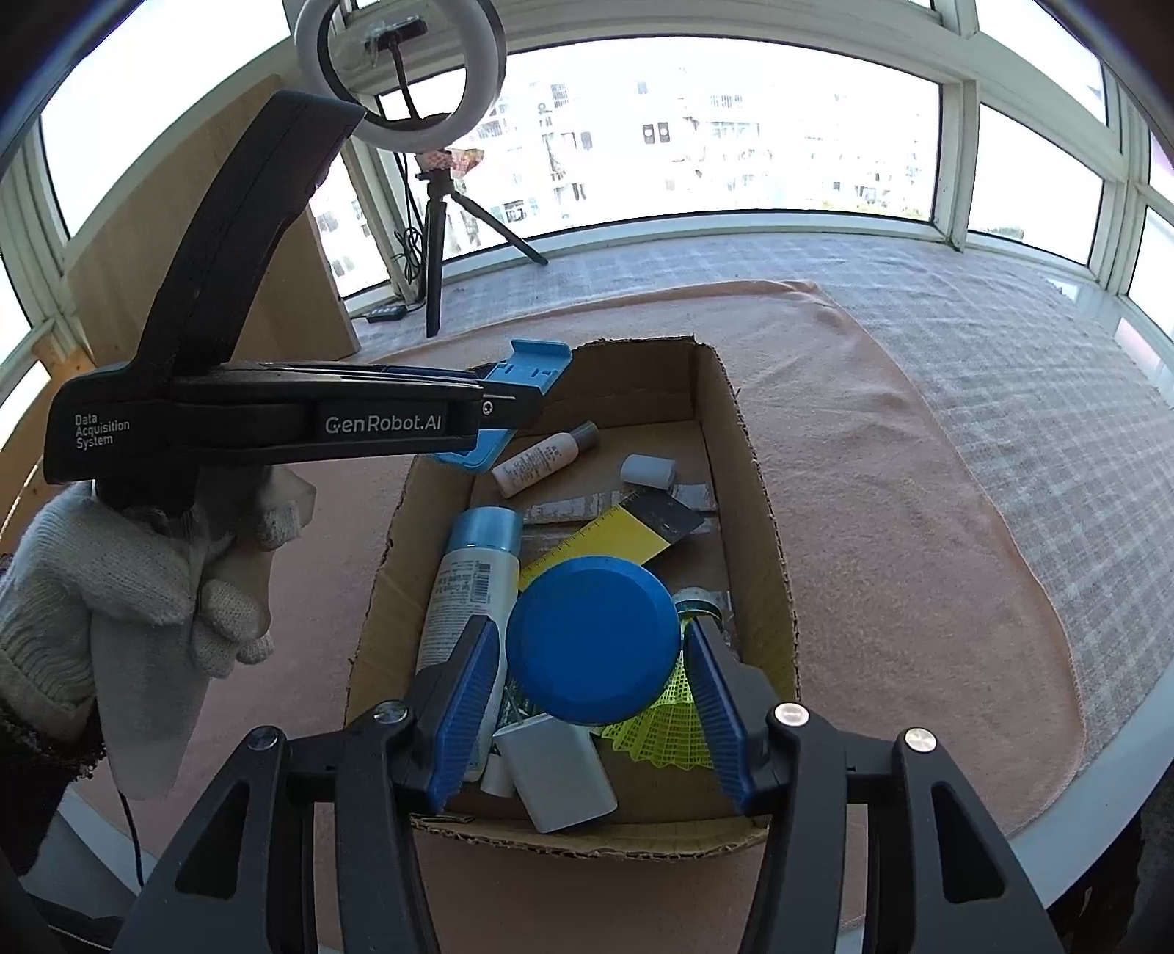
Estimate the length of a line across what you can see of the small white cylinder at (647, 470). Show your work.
True span: about 3.3 cm
Endpoints: (620, 466), (675, 476)
Span in pixels = sqrt((675 - 620)^2 + (476 - 466)^2) = 56 px
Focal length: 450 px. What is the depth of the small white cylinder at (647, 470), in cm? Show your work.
Depth = focal length * true span / span in pixels = 450 * 3.3 / 56 = 26.5 cm
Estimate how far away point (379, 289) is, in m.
0.57
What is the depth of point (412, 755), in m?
0.07
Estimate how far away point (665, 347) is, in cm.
26.3
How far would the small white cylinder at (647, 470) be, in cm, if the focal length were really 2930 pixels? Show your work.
Depth = focal length * true span / span in pixels = 2930 * 3.3 / 56 = 172.7 cm
